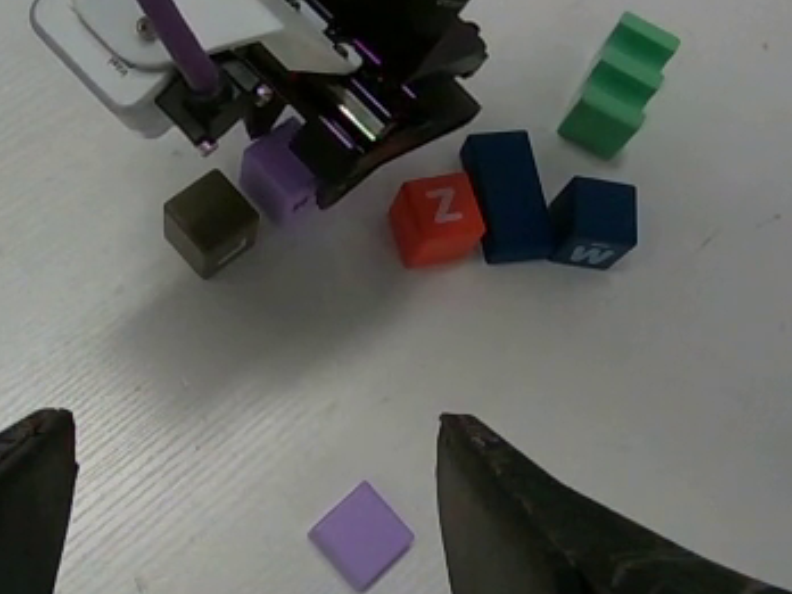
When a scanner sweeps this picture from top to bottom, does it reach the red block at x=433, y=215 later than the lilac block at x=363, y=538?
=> No
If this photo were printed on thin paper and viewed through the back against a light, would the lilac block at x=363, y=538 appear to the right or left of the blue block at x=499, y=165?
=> Right
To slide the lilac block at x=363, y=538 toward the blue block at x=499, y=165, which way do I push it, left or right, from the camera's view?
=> Right
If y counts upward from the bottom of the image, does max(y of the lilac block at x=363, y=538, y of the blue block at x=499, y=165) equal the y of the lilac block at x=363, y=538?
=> No
